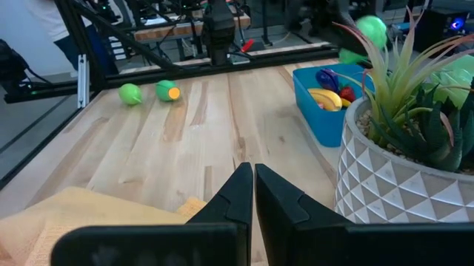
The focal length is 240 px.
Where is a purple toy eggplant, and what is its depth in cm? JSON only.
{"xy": [326, 77], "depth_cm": 45.7}
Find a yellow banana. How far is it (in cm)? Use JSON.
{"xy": [326, 97], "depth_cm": 44.0}
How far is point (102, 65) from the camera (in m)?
0.710
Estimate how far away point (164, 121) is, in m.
0.504
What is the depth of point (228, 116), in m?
0.492
